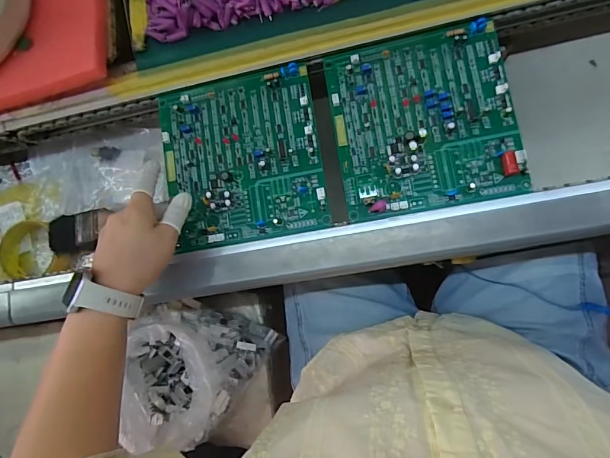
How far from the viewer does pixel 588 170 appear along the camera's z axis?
467 millimetres

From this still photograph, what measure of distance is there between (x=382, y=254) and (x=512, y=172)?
0.146 meters

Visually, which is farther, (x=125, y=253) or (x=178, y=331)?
(x=178, y=331)

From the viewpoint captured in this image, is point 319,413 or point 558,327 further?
point 558,327

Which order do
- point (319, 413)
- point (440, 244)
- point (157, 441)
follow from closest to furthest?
point (319, 413), point (440, 244), point (157, 441)

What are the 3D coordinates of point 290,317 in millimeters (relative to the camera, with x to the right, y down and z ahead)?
(-22, 133, 581)

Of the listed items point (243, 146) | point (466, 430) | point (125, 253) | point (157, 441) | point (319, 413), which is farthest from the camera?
point (157, 441)

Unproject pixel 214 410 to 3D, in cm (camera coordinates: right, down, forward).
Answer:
(-12.6, 25.1, 53.5)

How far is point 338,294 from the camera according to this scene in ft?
1.819

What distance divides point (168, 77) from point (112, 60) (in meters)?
0.065

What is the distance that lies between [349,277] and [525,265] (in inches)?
9.18

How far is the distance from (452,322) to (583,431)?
9.12 inches

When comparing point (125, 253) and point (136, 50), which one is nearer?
point (125, 253)

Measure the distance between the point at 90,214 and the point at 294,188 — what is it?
300 mm

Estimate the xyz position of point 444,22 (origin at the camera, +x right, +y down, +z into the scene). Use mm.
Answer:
(147, -218, 407)

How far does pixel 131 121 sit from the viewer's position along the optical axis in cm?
50.2

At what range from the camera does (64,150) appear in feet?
1.829

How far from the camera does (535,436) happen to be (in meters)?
0.235

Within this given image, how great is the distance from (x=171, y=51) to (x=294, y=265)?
0.291 meters

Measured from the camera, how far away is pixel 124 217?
35.8cm

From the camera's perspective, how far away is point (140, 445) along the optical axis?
0.486m

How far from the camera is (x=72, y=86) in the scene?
0.435 metres

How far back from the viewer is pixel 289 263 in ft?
1.304
